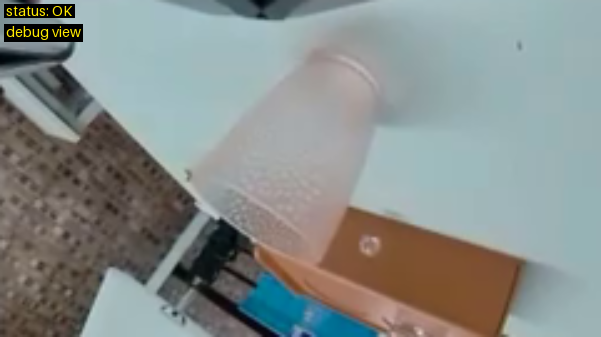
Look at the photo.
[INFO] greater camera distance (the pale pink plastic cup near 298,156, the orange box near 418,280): The orange box.
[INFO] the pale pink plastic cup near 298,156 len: 11.4 cm.
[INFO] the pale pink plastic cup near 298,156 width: 6.2 cm.
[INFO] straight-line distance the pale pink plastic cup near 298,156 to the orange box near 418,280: 18.5 cm.
